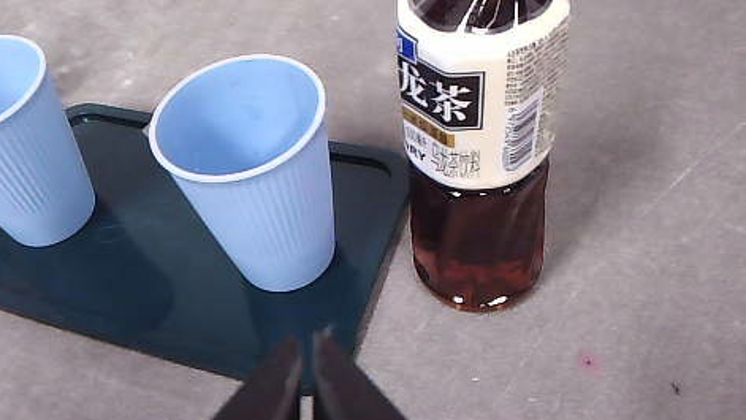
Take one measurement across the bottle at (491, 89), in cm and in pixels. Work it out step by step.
True size ~ 5.6 cm
Edges: (399, 89), (555, 89)
Apparent size = 555 - 399 = 156 px
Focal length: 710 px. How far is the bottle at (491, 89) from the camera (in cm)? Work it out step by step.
Distance = focal length * true size / apparent size = 710 * 5.6 / 156 = 25.5 cm
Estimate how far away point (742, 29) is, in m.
0.453
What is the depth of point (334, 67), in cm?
50.2
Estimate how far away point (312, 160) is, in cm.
32.0
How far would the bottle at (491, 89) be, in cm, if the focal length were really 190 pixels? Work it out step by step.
Distance = focal length * true size / apparent size = 190 * 5.6 / 156 = 6.8 cm
